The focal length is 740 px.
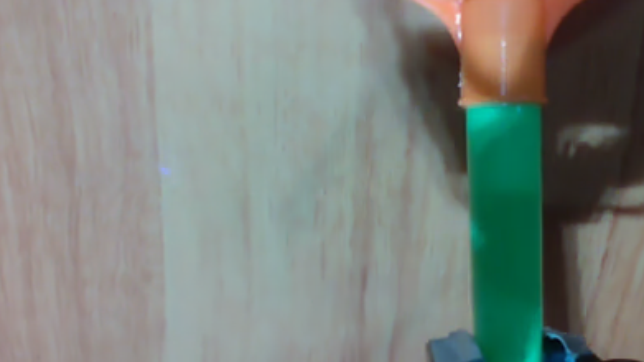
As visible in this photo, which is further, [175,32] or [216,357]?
[216,357]

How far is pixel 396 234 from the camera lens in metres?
0.29

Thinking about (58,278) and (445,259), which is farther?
(58,278)

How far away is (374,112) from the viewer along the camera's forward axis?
0.861ft

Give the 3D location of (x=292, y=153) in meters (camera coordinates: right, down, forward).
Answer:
(-0.011, -0.010, 0.277)

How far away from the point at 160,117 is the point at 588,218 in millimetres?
163

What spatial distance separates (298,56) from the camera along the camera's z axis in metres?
0.26

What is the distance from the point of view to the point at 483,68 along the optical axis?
0.530ft

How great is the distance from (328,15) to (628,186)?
4.91 inches

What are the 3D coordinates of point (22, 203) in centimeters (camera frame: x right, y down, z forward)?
(-11.9, 0.9, 30.7)

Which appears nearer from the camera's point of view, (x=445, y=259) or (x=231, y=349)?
(x=445, y=259)

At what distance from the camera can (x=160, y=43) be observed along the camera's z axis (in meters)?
0.26

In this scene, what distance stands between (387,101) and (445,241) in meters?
0.07

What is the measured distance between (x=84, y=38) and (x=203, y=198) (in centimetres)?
7.3

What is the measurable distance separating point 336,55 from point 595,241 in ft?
0.40

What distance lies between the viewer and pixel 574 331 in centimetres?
30.7

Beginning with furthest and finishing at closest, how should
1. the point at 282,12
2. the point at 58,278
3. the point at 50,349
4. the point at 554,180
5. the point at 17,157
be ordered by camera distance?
the point at 50,349
the point at 58,278
the point at 17,157
the point at 554,180
the point at 282,12

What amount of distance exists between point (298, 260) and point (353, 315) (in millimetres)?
36

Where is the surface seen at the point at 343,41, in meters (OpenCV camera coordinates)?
(0.007, -0.046, 0.249)

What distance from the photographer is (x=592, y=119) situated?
25.3 centimetres

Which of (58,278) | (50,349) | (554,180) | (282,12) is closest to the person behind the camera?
(282,12)

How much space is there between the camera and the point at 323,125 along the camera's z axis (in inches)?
10.56

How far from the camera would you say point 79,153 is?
289mm
